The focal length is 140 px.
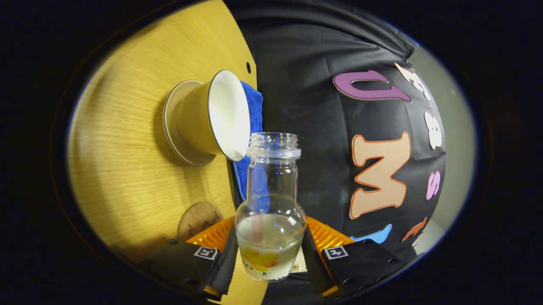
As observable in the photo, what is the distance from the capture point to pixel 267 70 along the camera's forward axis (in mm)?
531

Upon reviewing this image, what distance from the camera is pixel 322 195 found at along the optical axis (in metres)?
0.461

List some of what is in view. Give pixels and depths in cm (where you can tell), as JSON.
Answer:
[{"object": "saucer", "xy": [172, 127], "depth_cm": 11.5}, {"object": "cup", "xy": [212, 116]}, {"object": "table", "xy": [119, 169]}]

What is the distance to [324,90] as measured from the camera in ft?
1.526

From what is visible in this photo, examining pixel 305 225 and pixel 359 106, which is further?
pixel 359 106

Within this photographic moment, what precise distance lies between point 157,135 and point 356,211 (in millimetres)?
625

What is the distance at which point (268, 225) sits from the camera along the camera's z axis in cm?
8.4

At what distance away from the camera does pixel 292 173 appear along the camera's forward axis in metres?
0.093

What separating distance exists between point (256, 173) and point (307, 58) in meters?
0.709

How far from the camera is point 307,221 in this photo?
11.4 cm

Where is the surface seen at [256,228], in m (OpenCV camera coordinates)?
(-0.012, 0.059, 0.084)

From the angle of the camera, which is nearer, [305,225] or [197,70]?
[305,225]

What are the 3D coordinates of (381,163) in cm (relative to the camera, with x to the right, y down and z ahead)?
(41.8, 3.5, 40.1)

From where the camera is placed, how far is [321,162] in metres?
0.466

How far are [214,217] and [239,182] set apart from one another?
103 millimetres

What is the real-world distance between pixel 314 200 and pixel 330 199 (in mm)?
59

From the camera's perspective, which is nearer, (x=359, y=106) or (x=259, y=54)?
(x=359, y=106)

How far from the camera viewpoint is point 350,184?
0.437 m
